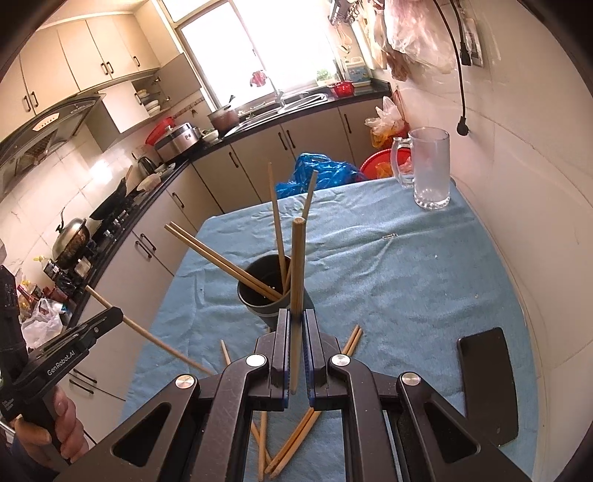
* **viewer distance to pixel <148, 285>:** 103.8 cm
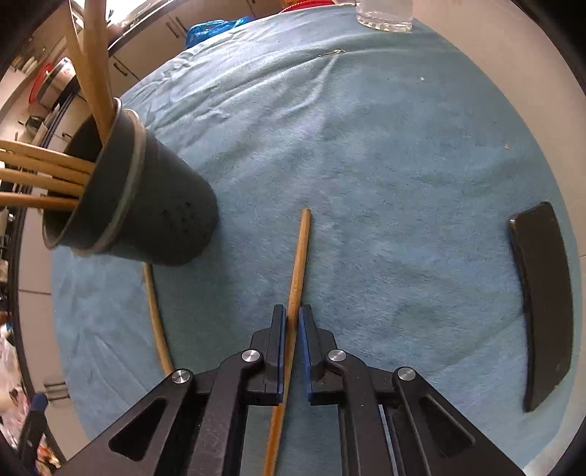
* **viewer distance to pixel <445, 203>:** 11.9 cm
